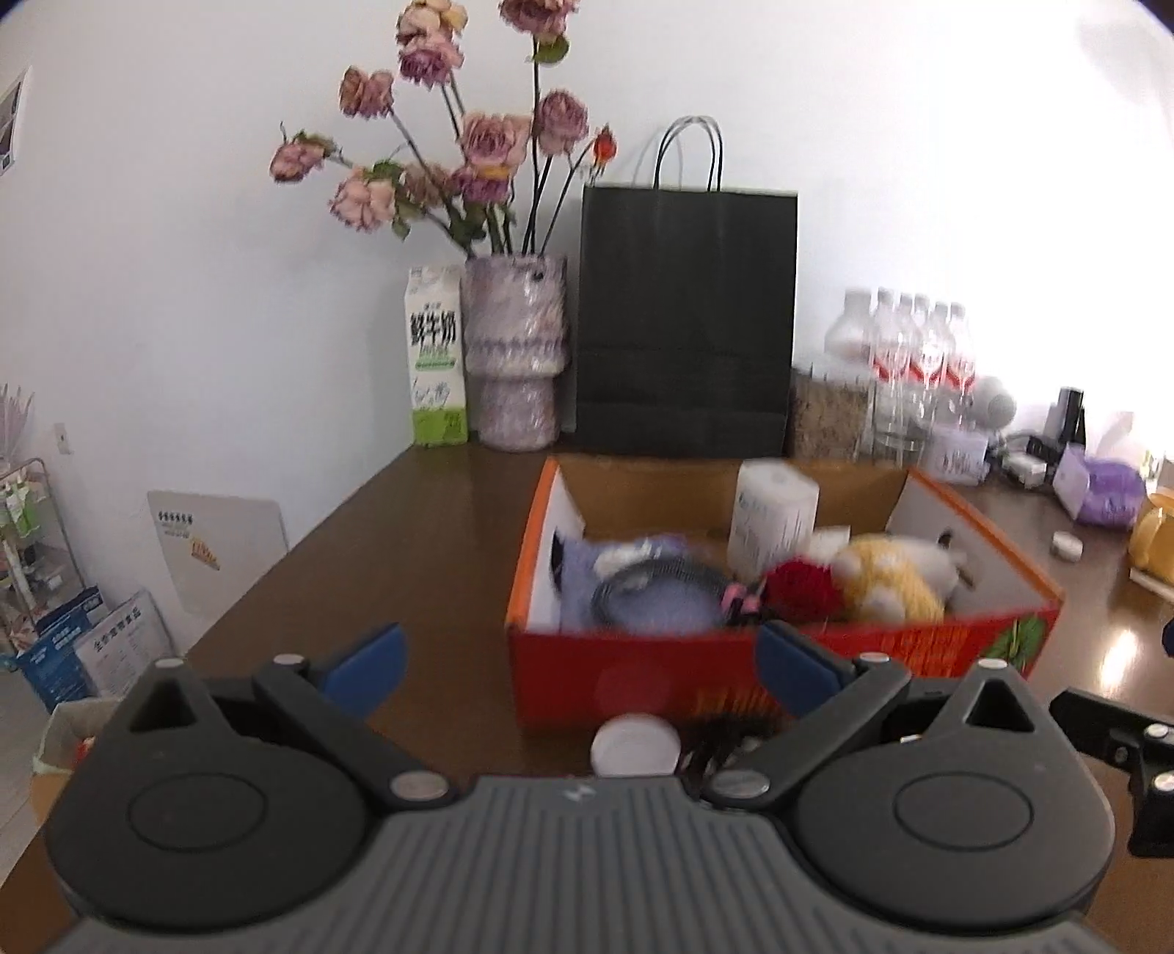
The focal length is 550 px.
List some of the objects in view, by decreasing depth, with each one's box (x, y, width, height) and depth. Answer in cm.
- clear plastic bottle: [825, 289, 48, 76]; 67.4 cm
- green white milk carton: [405, 266, 63, 179]; 64.5 cm
- white plastic bottle: [870, 289, 42, 94]; 63.7 cm
- white plastic bottle: [911, 299, 42, 90]; 63.1 cm
- white plastic bottle: [946, 302, 30, 92]; 62.4 cm
- black paper bag: [575, 186, 223, 272]; 61.4 cm
- pink flower: [401, 163, 55, 45]; 59.0 cm
- pink flower: [269, 138, 58, 45]; 48.9 cm
- pink flower: [329, 168, 66, 65]; 48.7 cm
- pink flower: [449, 166, 61, 39]; 48.5 cm
- pink flower: [537, 90, 51, 66]; 46.9 cm
- pink flower: [460, 112, 72, 68]; 46.2 cm
- pink flower: [340, 66, 54, 53]; 45.0 cm
- pink flower: [400, 32, 64, 56]; 38.8 cm
- yellow plush toy: [830, 536, 114, 89]; 30.6 cm
- red cardboard box: [506, 455, 557, 274]; 28.4 cm

